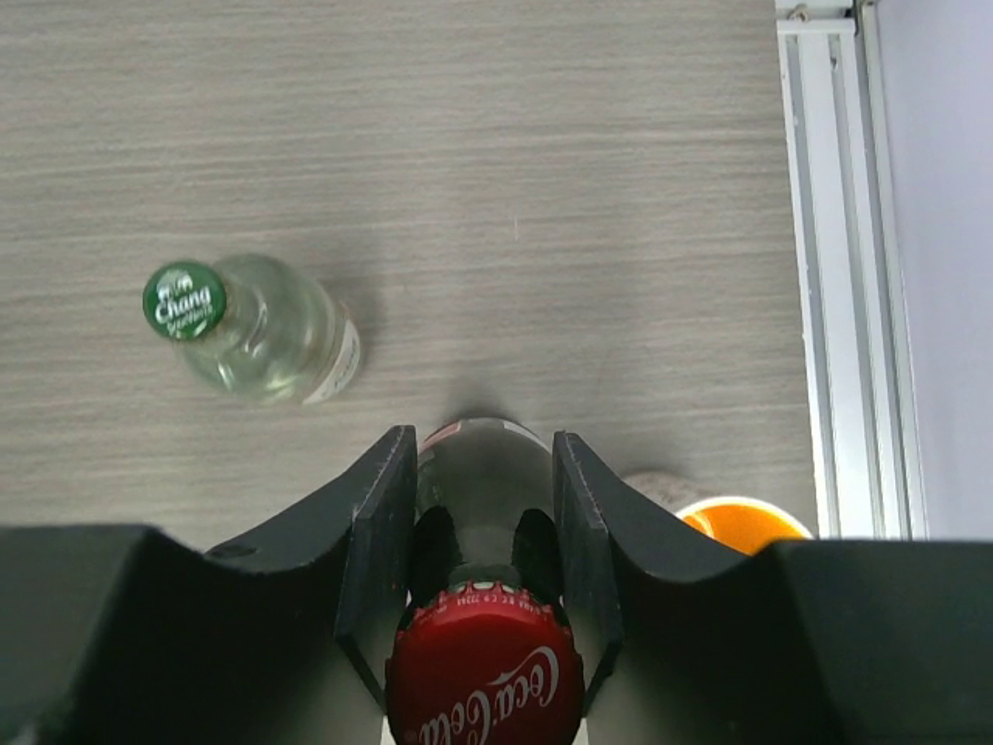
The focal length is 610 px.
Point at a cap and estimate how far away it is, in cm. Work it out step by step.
Location: (183, 294)
Opposite edges: (143, 300), (225, 300)
Size in pixels = 225 - 143 = 82 px
True size ≈ 2.6 cm
Depth = focal length * true size / size in pixels = 610 * 2.6 / 82 = 19.3 cm
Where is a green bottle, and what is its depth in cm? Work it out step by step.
Location: (253, 325)
Opposite edges: (216, 387), (288, 265)
Size in pixels = sqrt((288 - 216)^2 + (387 - 265)^2) = 142 px
True size ≈ 5.6 cm
Depth = focal length * true size / size in pixels = 610 * 5.6 / 142 = 24.1 cm
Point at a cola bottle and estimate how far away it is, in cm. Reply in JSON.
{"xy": [484, 668], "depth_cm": 8.4}
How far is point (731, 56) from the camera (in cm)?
38.8
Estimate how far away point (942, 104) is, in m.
0.382
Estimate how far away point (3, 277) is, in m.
0.357
